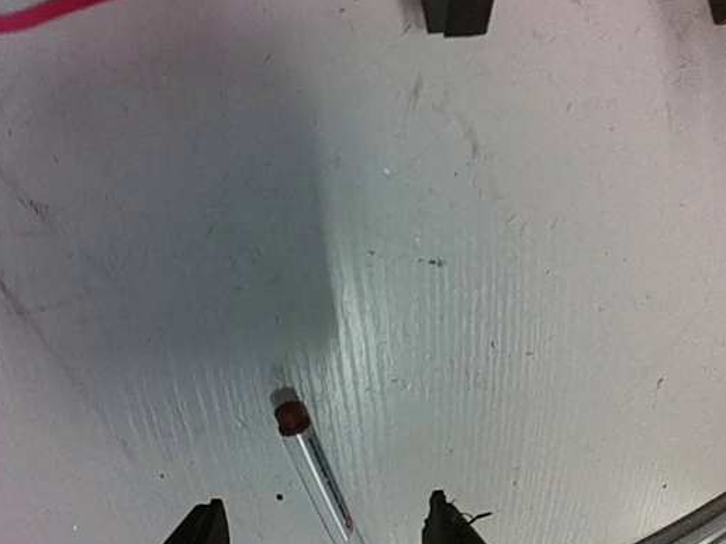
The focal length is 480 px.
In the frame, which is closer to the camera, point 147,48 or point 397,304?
point 147,48

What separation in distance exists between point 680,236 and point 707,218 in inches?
0.86

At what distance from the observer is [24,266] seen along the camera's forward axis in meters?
0.12

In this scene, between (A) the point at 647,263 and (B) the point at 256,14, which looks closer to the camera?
(B) the point at 256,14

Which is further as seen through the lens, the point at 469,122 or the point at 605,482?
the point at 605,482

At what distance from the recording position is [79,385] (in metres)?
0.14

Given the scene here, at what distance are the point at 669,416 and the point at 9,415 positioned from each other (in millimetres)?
289

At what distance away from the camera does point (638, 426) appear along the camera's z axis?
19.6cm

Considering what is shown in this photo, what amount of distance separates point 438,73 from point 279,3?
54mm

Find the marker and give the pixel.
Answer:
(315, 474)

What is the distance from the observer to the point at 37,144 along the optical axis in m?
0.12

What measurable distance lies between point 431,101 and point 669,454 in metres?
0.22

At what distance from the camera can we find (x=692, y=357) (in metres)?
0.20

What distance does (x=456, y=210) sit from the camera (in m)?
0.15

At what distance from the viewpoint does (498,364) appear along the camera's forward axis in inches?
6.61

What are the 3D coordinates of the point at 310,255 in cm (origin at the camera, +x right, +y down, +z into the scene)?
(-1.6, -0.5, 14.4)

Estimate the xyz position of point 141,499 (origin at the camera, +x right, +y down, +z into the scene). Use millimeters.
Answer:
(-80, 83, 148)

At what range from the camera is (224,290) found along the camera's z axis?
0.14 m
